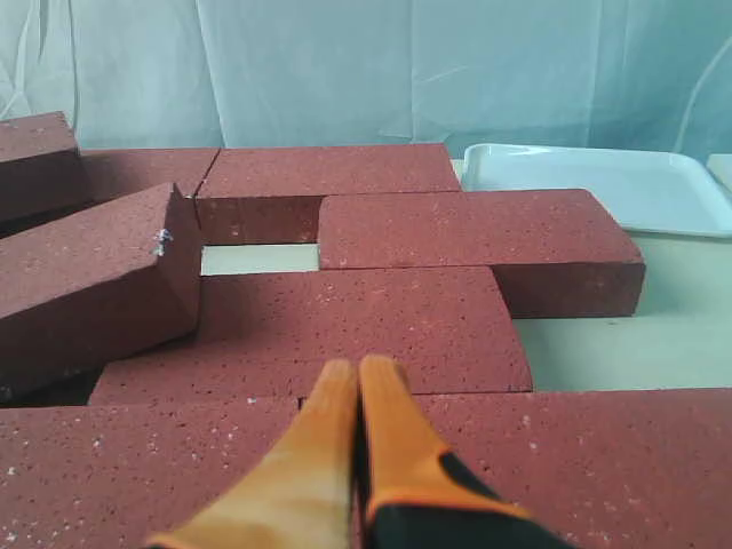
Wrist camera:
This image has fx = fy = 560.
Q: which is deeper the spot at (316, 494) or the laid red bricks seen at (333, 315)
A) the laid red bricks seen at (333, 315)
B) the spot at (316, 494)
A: A
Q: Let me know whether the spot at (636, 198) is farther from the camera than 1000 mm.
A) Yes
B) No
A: B
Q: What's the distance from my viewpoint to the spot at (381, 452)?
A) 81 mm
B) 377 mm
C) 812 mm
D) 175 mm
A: A
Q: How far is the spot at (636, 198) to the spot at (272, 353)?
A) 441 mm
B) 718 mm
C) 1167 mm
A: A
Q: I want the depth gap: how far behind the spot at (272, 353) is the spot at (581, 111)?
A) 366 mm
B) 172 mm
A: A
